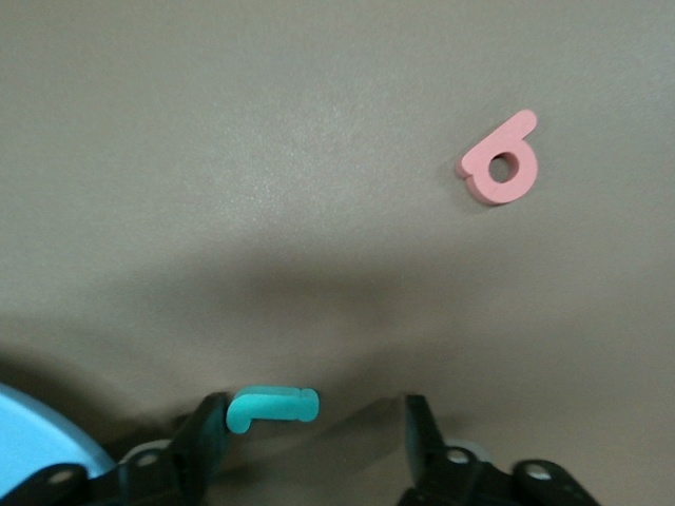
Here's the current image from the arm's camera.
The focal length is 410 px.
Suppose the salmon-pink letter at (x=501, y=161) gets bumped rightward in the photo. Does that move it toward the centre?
No.

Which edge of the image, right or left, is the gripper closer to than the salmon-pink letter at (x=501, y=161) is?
Left.

